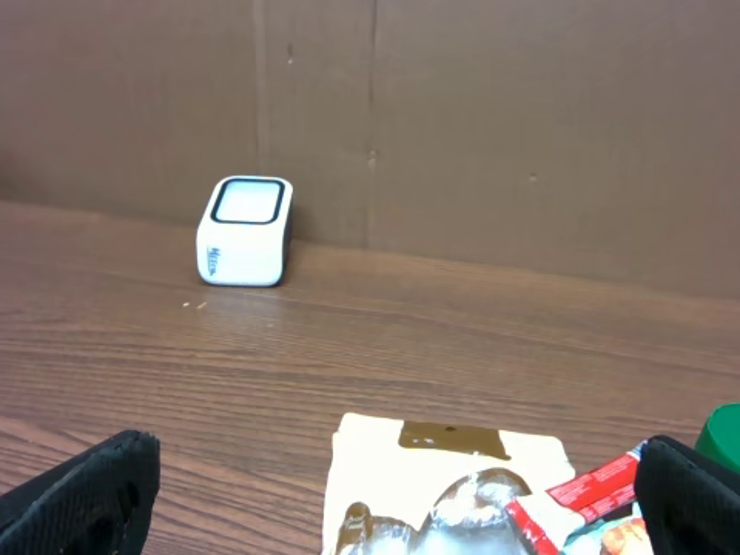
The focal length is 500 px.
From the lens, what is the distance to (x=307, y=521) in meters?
0.289

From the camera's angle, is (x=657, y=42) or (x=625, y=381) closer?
(x=625, y=381)

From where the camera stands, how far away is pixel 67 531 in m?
0.074

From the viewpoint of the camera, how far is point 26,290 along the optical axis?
1.728 ft

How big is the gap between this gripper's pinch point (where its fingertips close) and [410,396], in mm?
304

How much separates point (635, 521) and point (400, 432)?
0.486ft

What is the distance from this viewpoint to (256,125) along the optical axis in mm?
632

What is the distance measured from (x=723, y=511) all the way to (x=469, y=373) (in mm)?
358

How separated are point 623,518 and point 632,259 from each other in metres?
0.369

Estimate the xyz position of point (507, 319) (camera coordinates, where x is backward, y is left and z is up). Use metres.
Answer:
(-0.502, -0.141, -0.043)

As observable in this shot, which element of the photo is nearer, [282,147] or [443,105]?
[443,105]

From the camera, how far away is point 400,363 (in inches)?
16.99

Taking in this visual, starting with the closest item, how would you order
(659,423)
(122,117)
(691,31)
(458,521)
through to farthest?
(458,521)
(659,423)
(691,31)
(122,117)

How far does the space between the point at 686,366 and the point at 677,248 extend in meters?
0.171

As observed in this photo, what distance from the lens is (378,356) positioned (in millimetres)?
438

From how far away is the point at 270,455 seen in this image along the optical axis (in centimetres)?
33.5

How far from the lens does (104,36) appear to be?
64.2 centimetres

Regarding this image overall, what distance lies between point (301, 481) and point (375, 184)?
39.2 centimetres

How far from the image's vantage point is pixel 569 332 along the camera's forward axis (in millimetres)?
483

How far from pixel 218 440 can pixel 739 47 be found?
0.576 meters

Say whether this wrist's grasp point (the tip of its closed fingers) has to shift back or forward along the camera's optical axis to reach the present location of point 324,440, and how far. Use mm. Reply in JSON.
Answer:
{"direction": "forward", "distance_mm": 253}

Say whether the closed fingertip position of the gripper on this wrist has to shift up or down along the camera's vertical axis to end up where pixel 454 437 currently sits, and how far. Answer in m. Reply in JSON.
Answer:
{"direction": "down", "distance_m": 0.074}

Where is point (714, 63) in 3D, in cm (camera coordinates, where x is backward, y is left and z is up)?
(-46.7, -33.9, 21.0)

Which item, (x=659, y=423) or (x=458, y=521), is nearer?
(x=458, y=521)

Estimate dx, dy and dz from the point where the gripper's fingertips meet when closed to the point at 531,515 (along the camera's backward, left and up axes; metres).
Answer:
(-0.166, -0.080, -0.092)

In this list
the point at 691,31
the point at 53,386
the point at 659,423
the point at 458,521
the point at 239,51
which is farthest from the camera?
the point at 239,51

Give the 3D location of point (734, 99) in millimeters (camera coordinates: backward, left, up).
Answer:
(-474, -364, 178)
